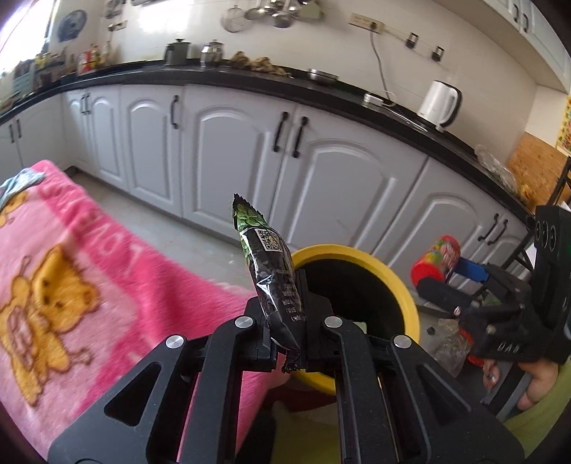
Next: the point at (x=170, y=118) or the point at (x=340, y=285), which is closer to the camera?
the point at (x=340, y=285)
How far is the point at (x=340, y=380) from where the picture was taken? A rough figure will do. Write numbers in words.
sixty-two millimetres
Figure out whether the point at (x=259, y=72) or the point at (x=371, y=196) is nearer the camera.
the point at (x=371, y=196)
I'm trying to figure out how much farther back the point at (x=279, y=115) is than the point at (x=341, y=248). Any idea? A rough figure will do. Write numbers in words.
one hundred forty-eight millimetres
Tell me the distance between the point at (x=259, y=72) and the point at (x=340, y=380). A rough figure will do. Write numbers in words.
one thousand forty-nine millimetres
